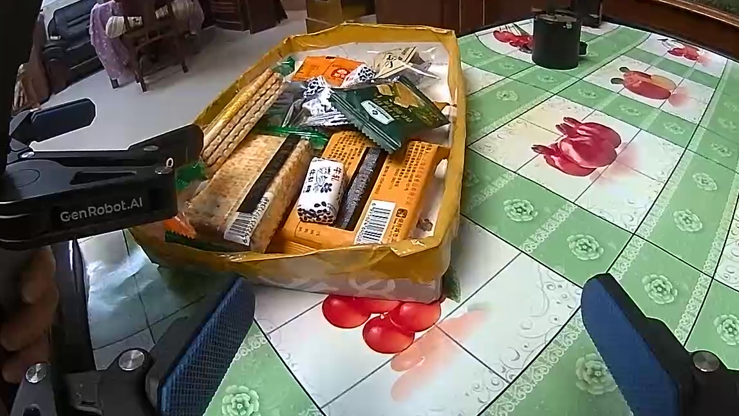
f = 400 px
<question>whats closer to the camera the black cup seen at x=557, y=38 or the orange biscuit box seen at x=384, y=199
Format: JSON</question>
<answer>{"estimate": "orange biscuit box"}</answer>
<question>how far away is the black cup seen at x=557, y=38 from the small white candy seen at x=321, y=189
Report lengths in m. No need to be exact. Format: JSON</question>
<answer>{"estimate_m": 0.33}</answer>
<question>Longest side of the small white candy seen at x=321, y=189 — how long (m)? No need to be exact. Format: JSON</question>
<answer>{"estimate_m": 0.04}</answer>
